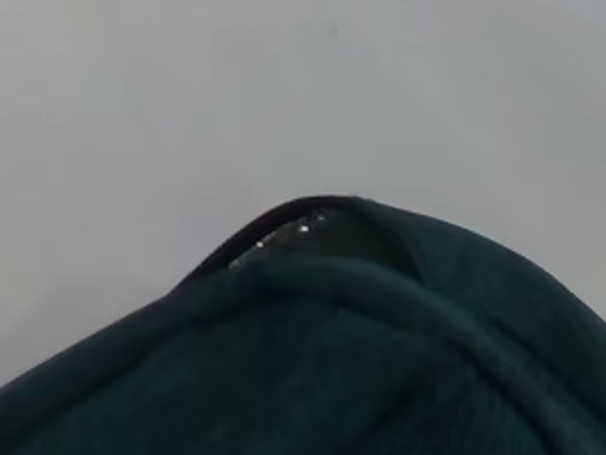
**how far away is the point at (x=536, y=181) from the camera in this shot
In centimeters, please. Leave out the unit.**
65.4

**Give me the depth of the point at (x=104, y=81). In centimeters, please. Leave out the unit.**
50.1

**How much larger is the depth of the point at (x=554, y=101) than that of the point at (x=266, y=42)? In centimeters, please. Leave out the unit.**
13.1

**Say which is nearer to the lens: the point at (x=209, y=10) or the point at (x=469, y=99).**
point at (x=209, y=10)

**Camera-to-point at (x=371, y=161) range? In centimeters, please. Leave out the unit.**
57.8

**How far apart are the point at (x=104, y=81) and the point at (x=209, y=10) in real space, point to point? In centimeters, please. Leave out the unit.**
8.3

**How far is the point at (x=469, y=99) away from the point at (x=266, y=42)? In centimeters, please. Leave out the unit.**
12.5

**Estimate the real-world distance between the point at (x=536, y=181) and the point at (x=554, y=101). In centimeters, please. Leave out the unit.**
7.5

